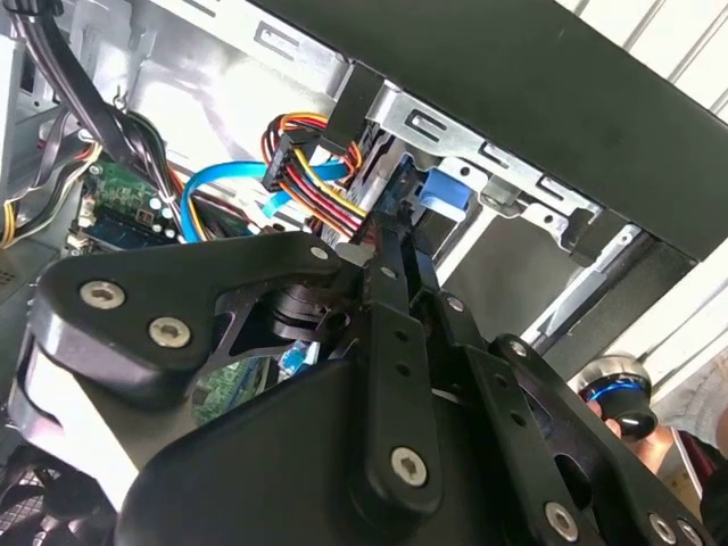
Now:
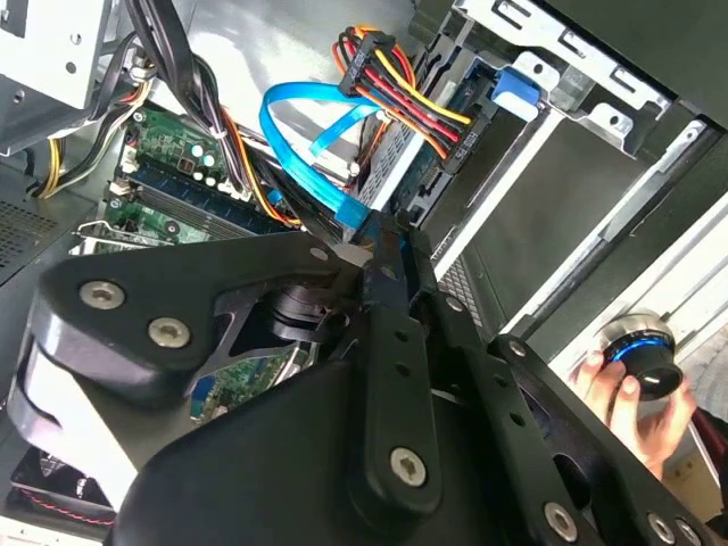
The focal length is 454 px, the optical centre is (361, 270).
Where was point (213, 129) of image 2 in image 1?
[161, 192]
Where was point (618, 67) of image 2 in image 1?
[544, 176]
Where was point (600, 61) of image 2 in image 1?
[524, 172]
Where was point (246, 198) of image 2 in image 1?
hidden
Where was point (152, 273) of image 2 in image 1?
on the gripper
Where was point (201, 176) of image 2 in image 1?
[161, 228]
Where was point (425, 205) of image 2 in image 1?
hidden
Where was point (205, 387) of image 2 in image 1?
hidden
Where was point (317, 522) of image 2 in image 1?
on the gripper
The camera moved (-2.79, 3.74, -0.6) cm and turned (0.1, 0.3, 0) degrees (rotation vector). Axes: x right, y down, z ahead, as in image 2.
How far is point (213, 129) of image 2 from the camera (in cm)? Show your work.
Same point in image 1: (161, 192)
Lens distortion: small
Corrected for the turn = (161, 192) rotated by (-0.1, -0.3, 0) degrees = (158, 193)
Parallax in y = 193 - 129 = 64 px
Pixels from centre = 193 - 270 = -77 px
Depth = (focal length · move down - pixels from centre · move ahead) / parallax = (454 · 3.74 - (-77) · (-0.6)) / 64 = (1697.96 - 46.2) / 64 = 1651.76 / 64 = 25.8 cm
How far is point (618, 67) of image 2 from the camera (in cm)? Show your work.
Same point in image 1: (544, 176)
Lens distortion: small
Corrected for the turn = (544, 176) rotated by (-0.1, -0.3, 0) degrees = (541, 177)
Parallax in y = 177 - 67 = 110 px
Pixels from centre = 177 - 270 = -93 px
Depth = (focal length · move down - pixels from centre · move ahead) / parallax = (454 · 3.74 - (-93) · (-0.6)) / 110 = (1697.96 - 55.8) / 110 = 1642.16 / 110 = 14.9 cm
